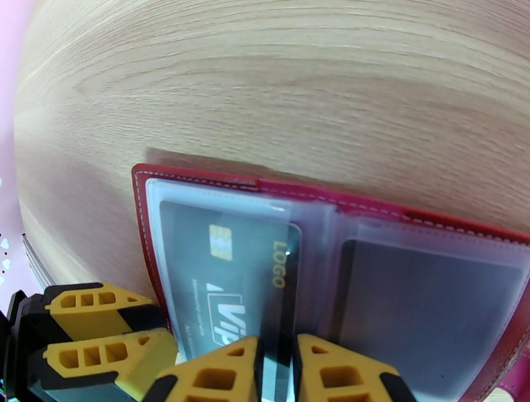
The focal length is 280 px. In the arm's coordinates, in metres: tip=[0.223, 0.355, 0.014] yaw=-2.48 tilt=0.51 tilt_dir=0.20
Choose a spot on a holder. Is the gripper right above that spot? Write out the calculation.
Holder: at (331, 198)
Going straight down, the gripper lands at: (282, 345)
Gap right in the image ≈ 0.013 m
Gap up in the image ≈ 0.054 m
Image right, in the arm's axes = (cos(yaw), sin(yaw)) = (cos(-2.48), sin(-2.48)) = (-0.789, -0.614)
Image up, in the arm's axes = (-sin(yaw), cos(yaw)) = (0.614, -0.789)
Move = gap right · image right + gap up · image up = 0.013 · (-0.789, -0.614) + 0.054 · (0.614, -0.789) = (0.023, -0.051) m
Goal = tip + move = (0.223, 0.355) + (0.023, -0.051) = (0.246, 0.304) m
Distance to move = √(0.023² + (-0.051)²) = 0.056 m
Lined up (within 0.02 m)? 0.056 ≥ 0.02, so no
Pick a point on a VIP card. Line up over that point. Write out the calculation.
VIP card: at (218, 278)
Going straight down, the gripper lands at: (282, 345)
Gap right in the image ≈ -0.024 m
Gap up in the image ≈ 0.023 m
Image right, in the arm's axes = (cos(yaw), sin(yaw)) = (cos(-2.48), sin(-2.48)) = (-0.789, -0.614)
Image up, in the arm's axes = (-sin(yaw), cos(yaw)) = (0.614, -0.789)
Move = gap right · image right + gap up · image up = -0.024 · (-0.789, -0.614) + 0.023 · (0.614, -0.789) = (0.033, -0.003) m
Goal = tip + move = (0.223, 0.355) + (0.033, -0.003) = (0.256, 0.352) m
Distance to move = √(0.033² + (-0.003)²) = 0.033 m
Lined up before moving (within 0.02 m)? 0.033 ≥ 0.02, so no
